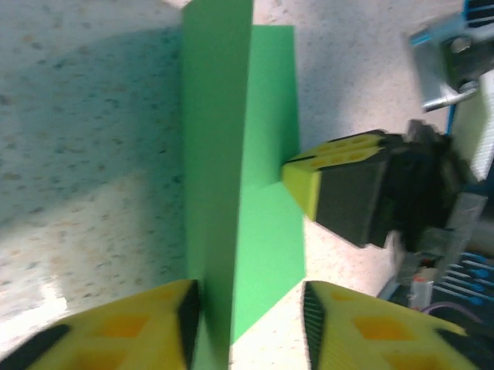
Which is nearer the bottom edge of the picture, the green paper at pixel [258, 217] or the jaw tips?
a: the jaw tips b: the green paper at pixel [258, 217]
a
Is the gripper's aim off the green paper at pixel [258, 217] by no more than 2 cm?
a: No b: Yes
a
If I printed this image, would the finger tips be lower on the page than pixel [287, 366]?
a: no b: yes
a
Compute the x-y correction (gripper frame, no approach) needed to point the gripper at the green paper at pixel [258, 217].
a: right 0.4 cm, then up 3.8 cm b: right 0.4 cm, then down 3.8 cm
b
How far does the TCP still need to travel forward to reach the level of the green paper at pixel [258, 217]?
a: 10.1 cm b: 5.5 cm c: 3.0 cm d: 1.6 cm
a
